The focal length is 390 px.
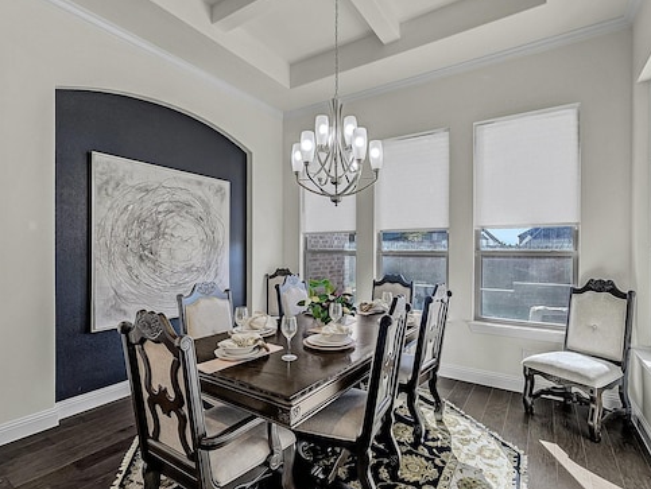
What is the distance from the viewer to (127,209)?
340cm

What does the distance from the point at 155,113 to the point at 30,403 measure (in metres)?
2.73

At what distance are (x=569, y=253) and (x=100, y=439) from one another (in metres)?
4.15

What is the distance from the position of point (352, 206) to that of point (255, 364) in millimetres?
3074

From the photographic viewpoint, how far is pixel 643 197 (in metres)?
3.24

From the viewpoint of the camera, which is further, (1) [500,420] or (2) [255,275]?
(2) [255,275]

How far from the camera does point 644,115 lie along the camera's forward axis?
326cm

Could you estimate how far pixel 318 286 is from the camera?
252cm

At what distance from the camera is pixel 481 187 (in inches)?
161

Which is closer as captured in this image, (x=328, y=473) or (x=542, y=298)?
(x=328, y=473)

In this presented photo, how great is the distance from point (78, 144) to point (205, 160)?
4.62 ft

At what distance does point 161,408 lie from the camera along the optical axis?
5.15 ft

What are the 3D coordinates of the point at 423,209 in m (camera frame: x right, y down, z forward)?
(1.04, -0.38, 4.40)

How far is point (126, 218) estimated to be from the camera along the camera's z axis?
133 inches

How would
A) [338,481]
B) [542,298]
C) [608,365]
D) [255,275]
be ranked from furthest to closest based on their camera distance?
[255,275], [542,298], [608,365], [338,481]

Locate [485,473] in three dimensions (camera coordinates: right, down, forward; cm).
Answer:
(95, 138, 245)

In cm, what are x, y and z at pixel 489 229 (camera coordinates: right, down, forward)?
(160, -14, 408)

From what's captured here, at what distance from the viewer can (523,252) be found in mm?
3938

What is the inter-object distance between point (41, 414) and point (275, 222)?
10.8 ft

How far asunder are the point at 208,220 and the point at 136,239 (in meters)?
0.90

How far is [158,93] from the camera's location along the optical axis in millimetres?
3660

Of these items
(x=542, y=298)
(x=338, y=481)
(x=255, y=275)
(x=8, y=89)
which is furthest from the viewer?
(x=255, y=275)
